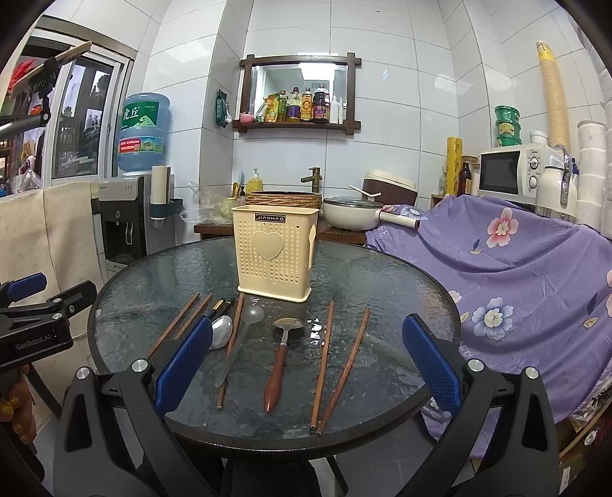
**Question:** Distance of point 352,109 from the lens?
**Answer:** About 1.232 m.

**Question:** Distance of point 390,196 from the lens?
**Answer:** About 1.140 m.

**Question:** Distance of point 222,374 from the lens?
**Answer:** About 0.226 m.

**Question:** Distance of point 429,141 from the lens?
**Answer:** About 1.255 m.

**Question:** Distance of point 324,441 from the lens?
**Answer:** About 0.152 m.

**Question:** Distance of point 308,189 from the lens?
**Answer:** About 1.417 m.

